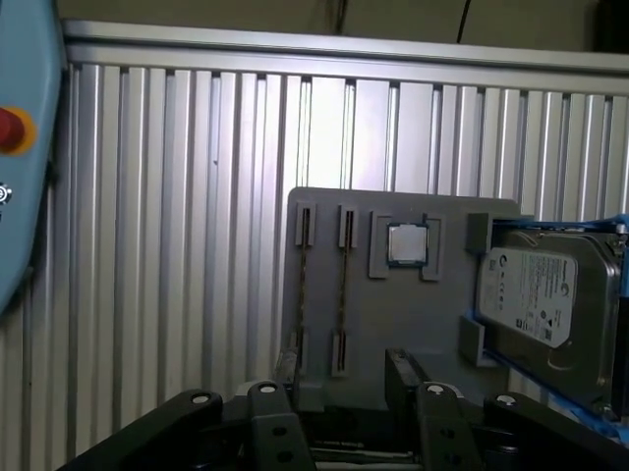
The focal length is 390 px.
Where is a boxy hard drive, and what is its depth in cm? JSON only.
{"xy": [542, 299], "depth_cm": 25.6}
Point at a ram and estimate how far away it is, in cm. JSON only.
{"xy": [343, 285], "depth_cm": 34.3}
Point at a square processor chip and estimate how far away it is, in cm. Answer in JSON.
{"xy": [406, 244], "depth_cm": 33.4}
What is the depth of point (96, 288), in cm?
34.9
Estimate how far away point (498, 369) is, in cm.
35.2
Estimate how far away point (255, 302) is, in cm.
35.1
